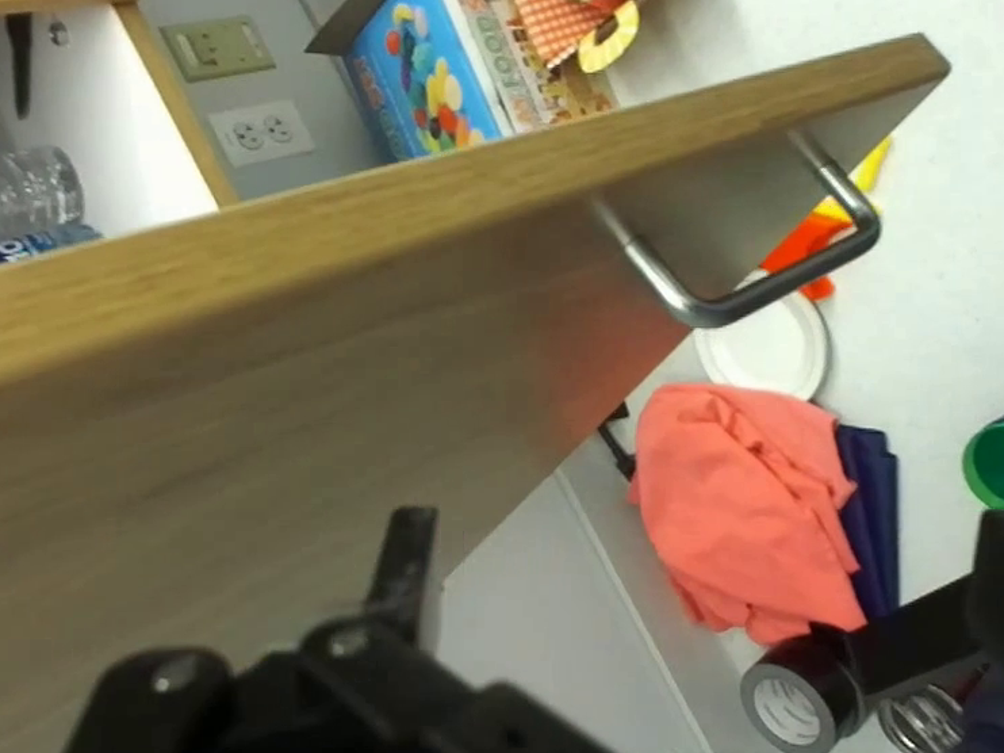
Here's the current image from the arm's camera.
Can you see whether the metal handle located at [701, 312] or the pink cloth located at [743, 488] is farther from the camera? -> the pink cloth
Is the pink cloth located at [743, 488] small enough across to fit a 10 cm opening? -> no
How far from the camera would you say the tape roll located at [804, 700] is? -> 41.8 in
